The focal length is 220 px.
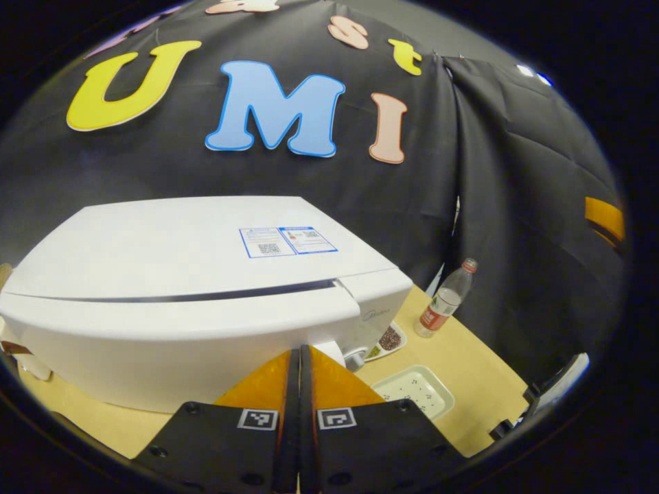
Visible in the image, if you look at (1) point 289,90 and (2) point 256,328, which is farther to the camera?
(1) point 289,90

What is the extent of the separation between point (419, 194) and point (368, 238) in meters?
0.31

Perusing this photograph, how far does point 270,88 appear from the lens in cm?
39.3

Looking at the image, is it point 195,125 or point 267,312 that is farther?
point 195,125

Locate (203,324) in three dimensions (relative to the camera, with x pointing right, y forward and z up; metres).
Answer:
(-0.068, 0.099, -0.049)

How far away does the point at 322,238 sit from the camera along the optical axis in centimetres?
23.8

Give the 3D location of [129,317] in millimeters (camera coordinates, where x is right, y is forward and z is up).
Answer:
(-114, 81, -47)

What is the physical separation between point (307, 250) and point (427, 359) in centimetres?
42.2

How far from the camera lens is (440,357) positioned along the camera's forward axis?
1.329 ft

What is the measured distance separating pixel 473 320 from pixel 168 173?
1.22m

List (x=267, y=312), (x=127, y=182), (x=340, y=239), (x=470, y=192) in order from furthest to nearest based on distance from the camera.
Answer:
(x=470, y=192) > (x=127, y=182) > (x=340, y=239) > (x=267, y=312)

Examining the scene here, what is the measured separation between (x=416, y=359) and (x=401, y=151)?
74.9 centimetres

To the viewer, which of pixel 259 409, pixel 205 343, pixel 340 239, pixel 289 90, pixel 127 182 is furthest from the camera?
pixel 289 90

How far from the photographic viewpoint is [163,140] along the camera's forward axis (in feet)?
1.06

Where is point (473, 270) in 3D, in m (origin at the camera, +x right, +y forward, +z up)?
(0.295, 0.374, -0.052)

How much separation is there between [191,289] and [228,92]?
0.52 metres

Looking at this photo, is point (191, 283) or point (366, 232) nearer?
point (191, 283)

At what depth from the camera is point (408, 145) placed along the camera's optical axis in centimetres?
72.0

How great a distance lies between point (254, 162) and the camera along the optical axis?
1.571 feet

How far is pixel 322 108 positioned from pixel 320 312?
0.60m

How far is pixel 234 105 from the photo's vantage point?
0.38 metres

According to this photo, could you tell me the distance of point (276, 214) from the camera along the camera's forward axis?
27.8 cm

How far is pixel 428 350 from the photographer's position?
0.42 m
